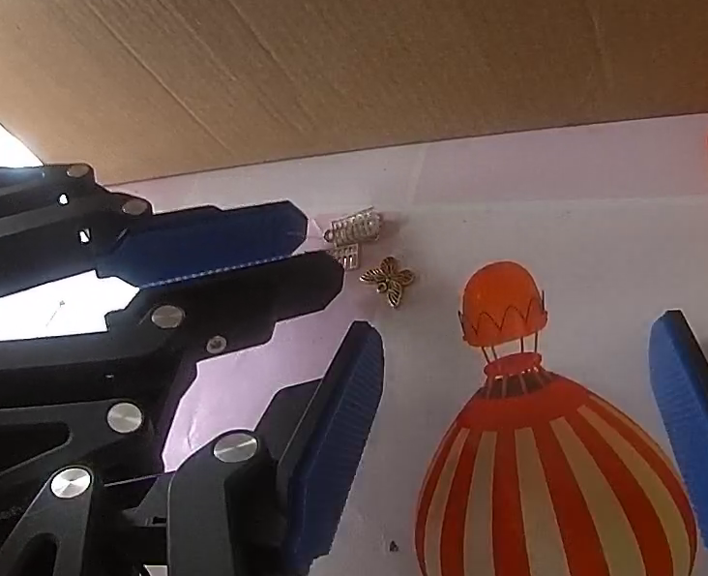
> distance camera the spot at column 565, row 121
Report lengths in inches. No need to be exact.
6
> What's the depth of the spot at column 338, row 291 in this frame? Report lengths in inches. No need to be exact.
6
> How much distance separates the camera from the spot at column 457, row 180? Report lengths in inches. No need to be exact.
6
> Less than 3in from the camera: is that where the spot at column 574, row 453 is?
No
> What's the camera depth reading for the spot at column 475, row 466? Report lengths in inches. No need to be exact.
5
